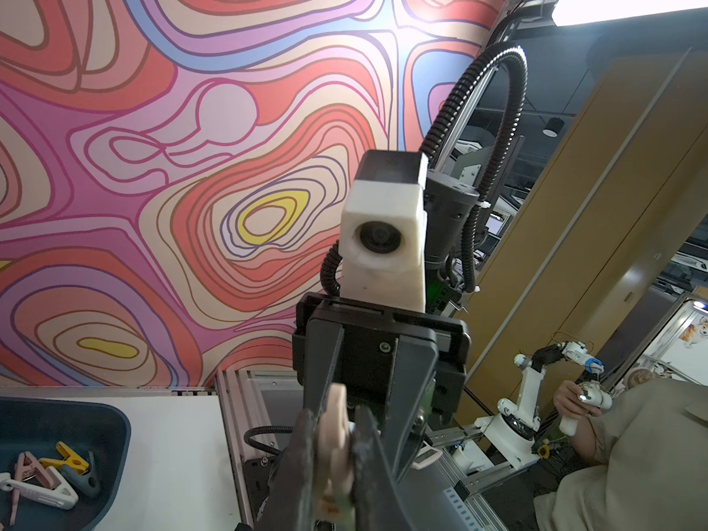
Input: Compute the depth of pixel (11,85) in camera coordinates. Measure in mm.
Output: 306 millimetres
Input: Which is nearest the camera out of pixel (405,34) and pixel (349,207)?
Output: pixel (349,207)
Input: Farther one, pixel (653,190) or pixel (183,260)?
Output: pixel (653,190)
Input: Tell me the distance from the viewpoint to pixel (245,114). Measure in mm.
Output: 447 millimetres
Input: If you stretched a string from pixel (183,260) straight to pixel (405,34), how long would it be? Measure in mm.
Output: 545 millimetres
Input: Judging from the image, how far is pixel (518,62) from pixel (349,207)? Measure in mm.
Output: 117 millimetres
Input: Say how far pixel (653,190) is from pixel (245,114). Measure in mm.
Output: 2363 millimetres
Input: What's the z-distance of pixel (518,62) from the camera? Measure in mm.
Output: 159 millimetres
